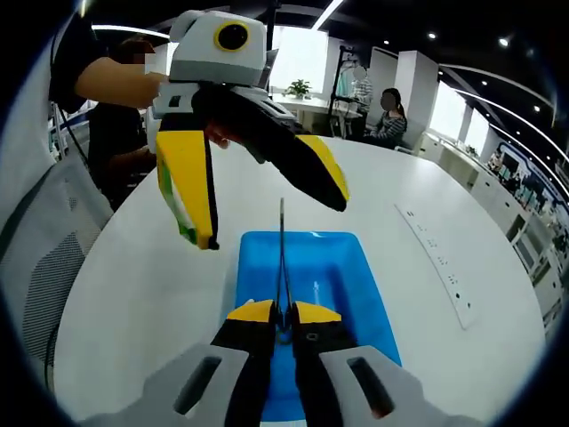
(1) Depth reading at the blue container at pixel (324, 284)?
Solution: 8.0 inches
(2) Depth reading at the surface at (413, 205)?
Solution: 14.3 inches
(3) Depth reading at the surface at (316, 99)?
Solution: 115.8 inches
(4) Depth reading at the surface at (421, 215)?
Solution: 13.3 inches
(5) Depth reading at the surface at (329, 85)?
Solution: 134.5 inches
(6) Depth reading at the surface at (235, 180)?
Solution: 14.4 inches
